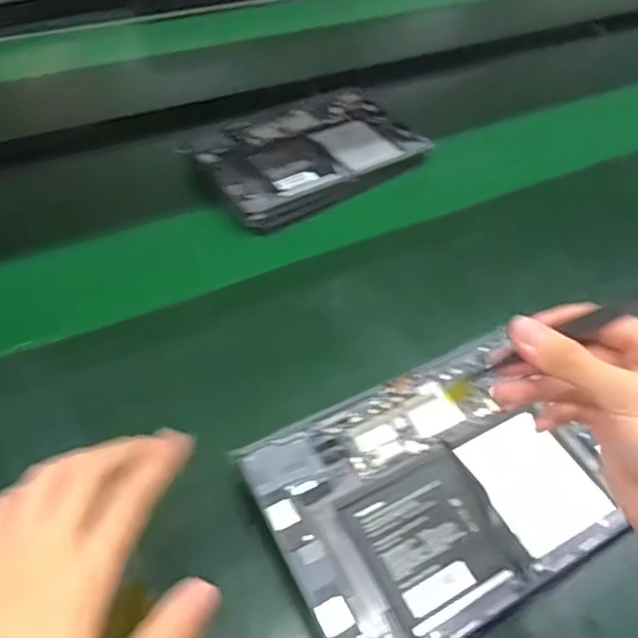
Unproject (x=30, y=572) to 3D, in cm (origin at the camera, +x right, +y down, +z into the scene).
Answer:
(-12.6, 11.0, 26.1)

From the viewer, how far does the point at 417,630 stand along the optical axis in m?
0.35

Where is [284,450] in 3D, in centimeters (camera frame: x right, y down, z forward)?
(-2.4, 9.2, 41.7)

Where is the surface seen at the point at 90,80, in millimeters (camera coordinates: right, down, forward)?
(-463, -484, 1155)

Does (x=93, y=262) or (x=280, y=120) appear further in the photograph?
(x=280, y=120)

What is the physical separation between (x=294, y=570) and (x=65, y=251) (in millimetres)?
396

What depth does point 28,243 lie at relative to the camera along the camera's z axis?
820mm

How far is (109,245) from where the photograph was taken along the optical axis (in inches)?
23.88

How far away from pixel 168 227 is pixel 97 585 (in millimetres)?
435

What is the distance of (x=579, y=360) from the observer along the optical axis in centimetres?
28.6

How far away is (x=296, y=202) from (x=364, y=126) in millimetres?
151

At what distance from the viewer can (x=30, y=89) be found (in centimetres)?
115.6

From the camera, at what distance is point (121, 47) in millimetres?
1044

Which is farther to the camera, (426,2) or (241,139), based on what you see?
(426,2)

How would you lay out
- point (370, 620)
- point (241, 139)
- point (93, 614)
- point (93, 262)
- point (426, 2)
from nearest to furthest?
point (93, 614)
point (370, 620)
point (93, 262)
point (241, 139)
point (426, 2)

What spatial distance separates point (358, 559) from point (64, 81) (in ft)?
3.73

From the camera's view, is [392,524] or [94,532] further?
[392,524]

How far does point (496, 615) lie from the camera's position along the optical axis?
14.37 inches

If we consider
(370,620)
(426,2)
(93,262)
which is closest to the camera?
(370,620)

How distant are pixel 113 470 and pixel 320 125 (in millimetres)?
521

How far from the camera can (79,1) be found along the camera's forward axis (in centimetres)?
96.5

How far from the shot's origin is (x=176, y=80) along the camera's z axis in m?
1.14

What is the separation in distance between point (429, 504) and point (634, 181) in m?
0.49
